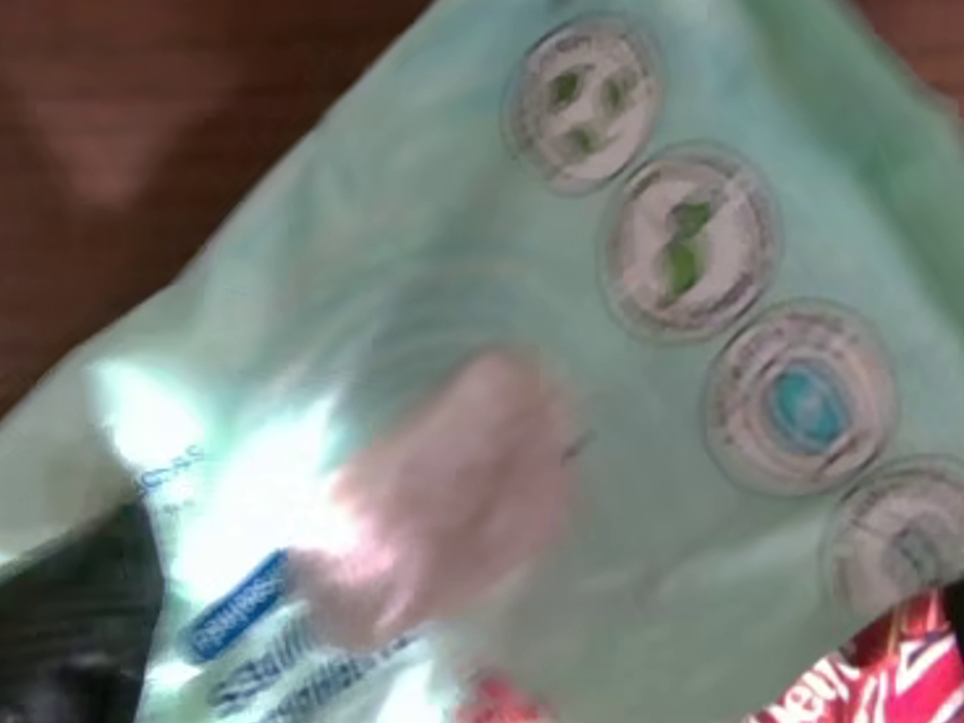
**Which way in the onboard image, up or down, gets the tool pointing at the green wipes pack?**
Up.

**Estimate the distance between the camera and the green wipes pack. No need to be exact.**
8cm.

